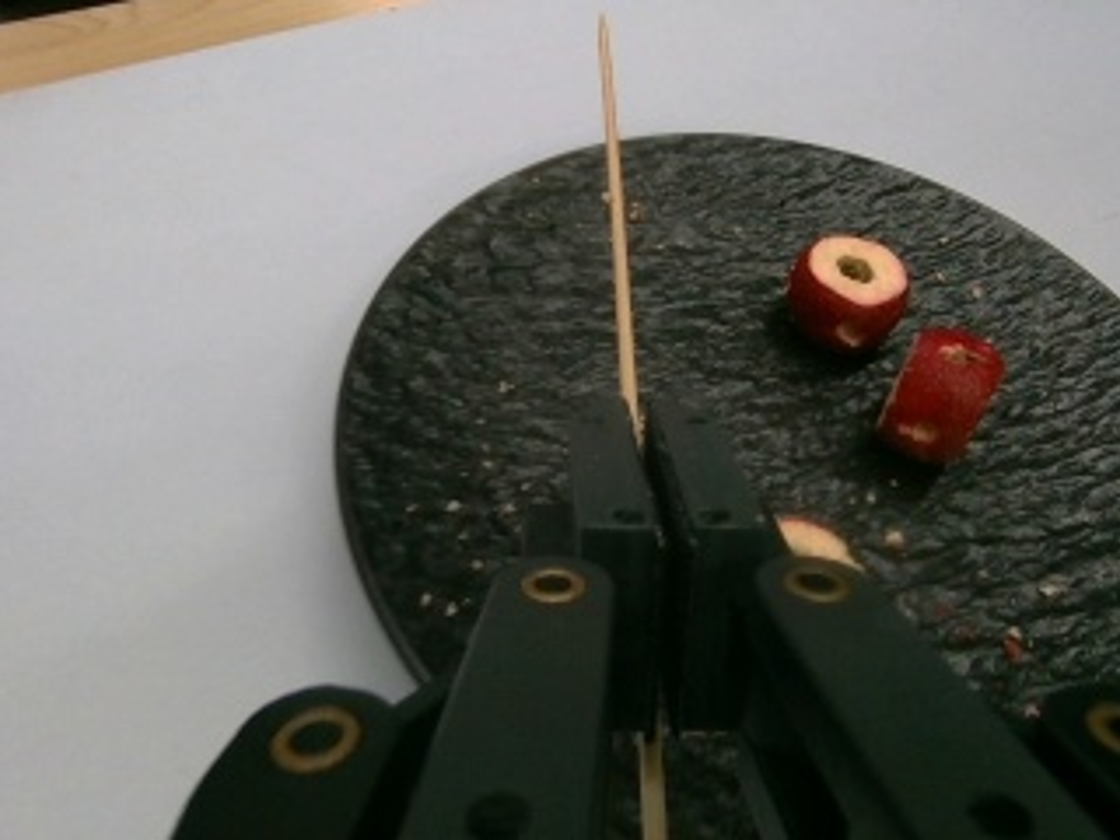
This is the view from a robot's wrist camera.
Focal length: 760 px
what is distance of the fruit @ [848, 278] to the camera 19 centimeters
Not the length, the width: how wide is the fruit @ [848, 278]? 3 centimeters
